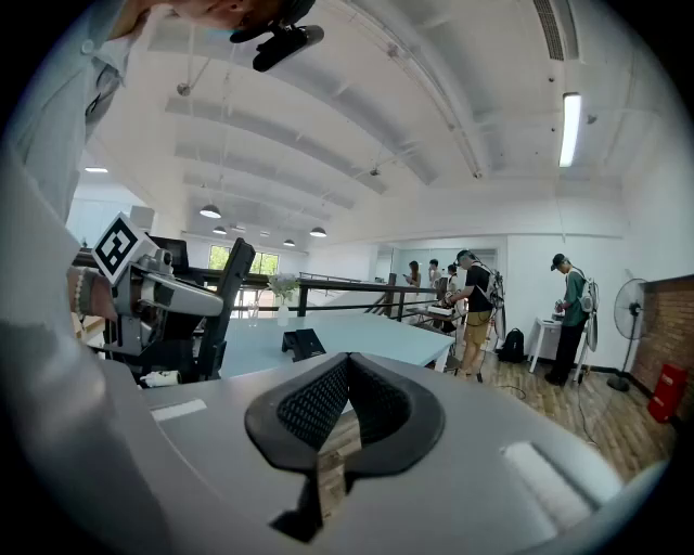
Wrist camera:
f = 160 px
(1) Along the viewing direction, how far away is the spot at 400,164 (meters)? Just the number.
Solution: 2.872
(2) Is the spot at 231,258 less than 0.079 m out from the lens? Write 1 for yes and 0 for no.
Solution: 0
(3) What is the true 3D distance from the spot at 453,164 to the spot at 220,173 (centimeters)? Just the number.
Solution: 566.0
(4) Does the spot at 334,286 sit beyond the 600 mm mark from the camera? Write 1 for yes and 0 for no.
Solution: 1
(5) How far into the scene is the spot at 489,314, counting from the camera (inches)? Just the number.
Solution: 57.7
